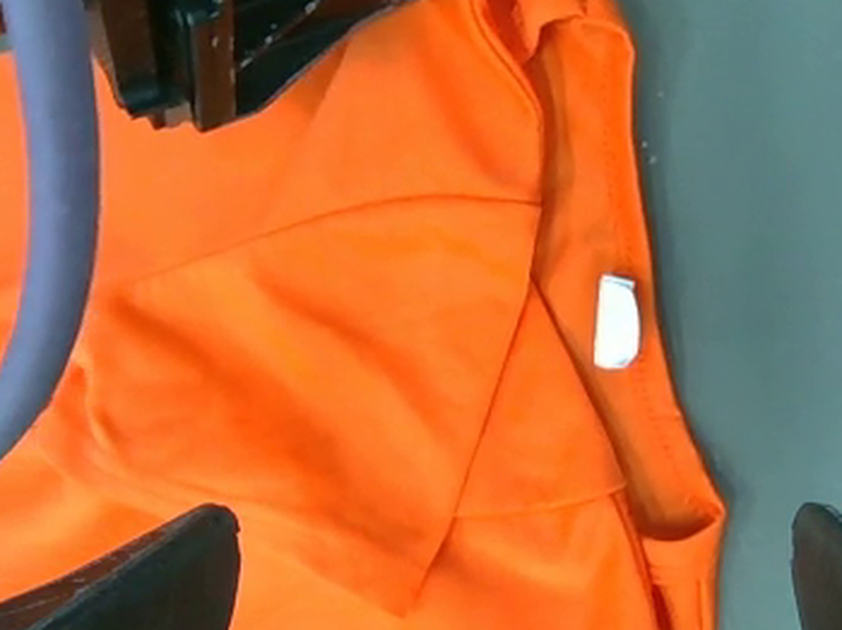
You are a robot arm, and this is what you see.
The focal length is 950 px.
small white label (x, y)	column 614, row 321
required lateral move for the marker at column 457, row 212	Not in frame.
